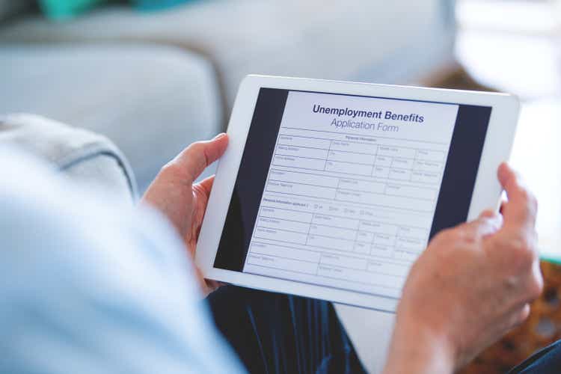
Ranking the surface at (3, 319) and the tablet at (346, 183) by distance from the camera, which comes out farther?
The tablet at (346, 183)
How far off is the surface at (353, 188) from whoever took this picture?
Around 878 mm
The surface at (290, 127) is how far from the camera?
Around 927 mm
